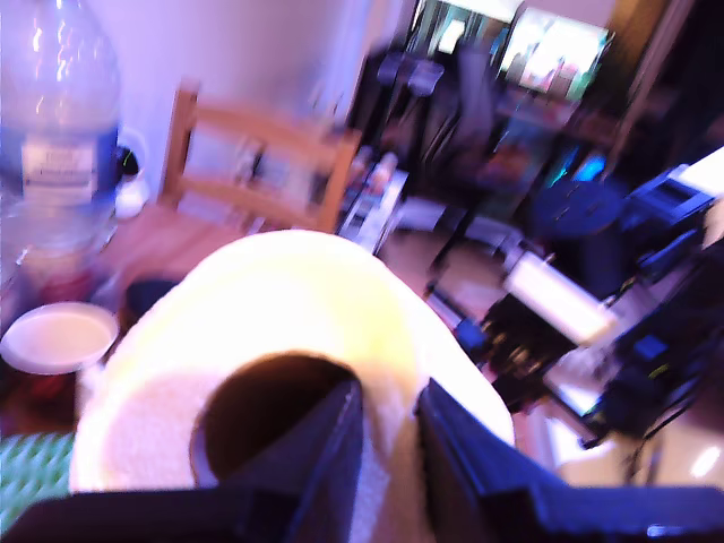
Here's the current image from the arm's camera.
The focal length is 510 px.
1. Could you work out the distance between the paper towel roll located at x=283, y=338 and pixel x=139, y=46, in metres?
Approximately 0.896 metres
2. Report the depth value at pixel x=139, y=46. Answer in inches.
Approximately 33.3 inches
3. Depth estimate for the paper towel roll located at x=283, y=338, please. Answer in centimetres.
Approximately 12.4 centimetres
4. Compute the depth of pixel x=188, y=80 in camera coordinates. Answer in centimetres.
Approximately 102.1 centimetres
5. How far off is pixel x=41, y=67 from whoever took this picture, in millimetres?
Approximately 543 millimetres
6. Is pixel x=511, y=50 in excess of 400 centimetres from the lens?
No
